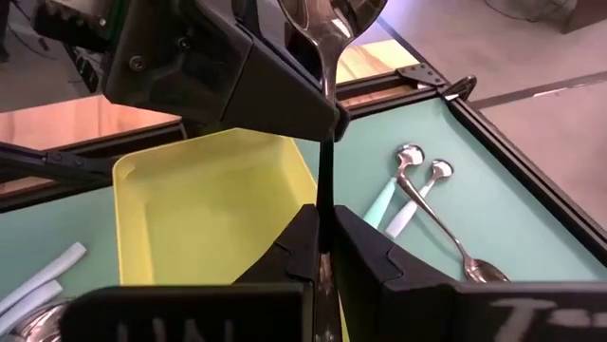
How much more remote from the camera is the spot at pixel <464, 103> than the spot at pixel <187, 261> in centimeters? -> 17.3 cm
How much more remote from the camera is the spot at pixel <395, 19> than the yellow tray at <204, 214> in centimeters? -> 216.3 cm
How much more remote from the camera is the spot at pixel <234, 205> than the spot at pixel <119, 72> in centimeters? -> 25.8 cm
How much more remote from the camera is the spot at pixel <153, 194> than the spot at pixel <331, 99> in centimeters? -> 25.2 cm
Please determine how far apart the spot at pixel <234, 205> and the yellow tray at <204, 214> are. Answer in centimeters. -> 3.5 cm
